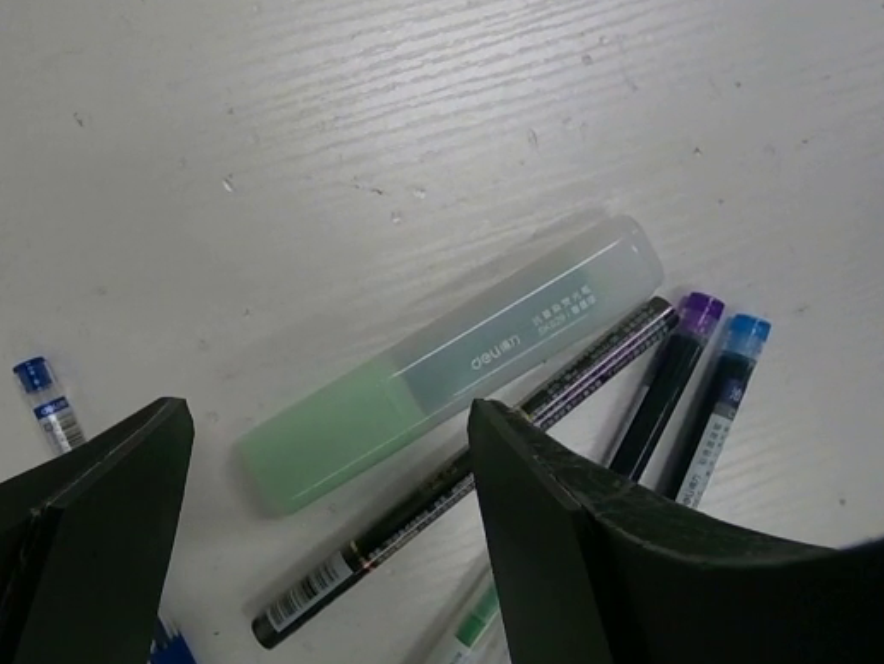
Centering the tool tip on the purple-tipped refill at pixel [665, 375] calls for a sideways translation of four inches right.
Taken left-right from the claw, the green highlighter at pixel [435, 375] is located one inch right.
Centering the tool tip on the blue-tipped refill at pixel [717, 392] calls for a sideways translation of four inches right.
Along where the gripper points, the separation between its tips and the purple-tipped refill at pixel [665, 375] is one inch.
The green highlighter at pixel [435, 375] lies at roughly seven inches from the camera.
